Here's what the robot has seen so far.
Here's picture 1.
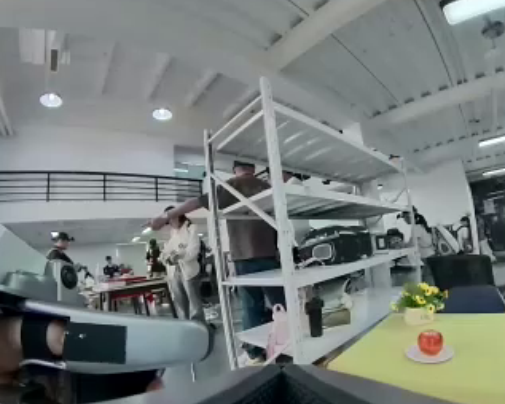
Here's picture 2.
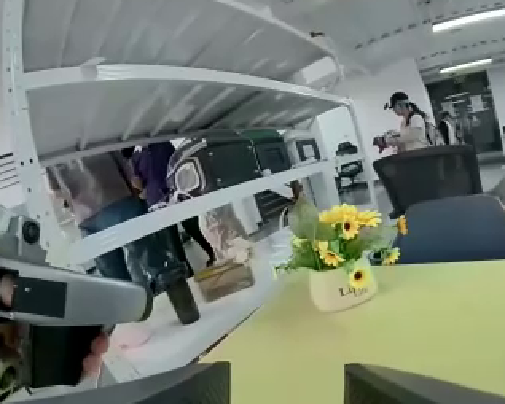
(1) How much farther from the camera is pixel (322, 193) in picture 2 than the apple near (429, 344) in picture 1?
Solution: 1.74m
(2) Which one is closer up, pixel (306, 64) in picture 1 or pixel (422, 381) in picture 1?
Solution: pixel (422, 381) in picture 1
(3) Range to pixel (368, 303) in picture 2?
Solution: 0.36m
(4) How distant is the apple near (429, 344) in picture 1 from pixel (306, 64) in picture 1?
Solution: 2.58m
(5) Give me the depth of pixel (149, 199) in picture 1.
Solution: 6.57m
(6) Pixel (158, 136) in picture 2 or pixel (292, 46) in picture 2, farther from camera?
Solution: pixel (292, 46) in picture 2
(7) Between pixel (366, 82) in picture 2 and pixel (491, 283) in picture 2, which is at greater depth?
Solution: pixel (366, 82) in picture 2
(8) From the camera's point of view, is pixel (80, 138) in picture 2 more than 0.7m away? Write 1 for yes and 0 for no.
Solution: 1
